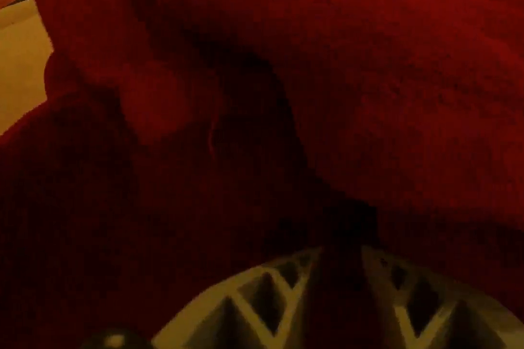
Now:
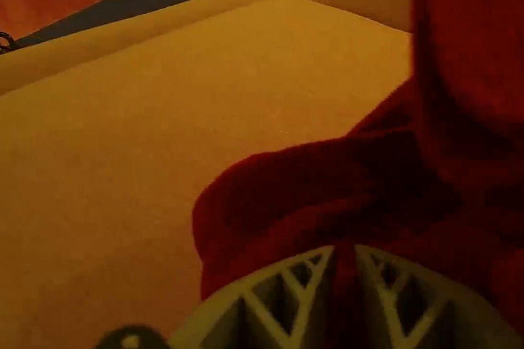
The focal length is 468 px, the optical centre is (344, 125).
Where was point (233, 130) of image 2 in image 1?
hidden
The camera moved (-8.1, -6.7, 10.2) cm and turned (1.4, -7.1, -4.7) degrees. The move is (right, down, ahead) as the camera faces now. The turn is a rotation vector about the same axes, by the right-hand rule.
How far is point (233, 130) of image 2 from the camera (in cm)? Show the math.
In image 1: hidden, so can't triangulate
Depth by eye ≈ 36.4 cm
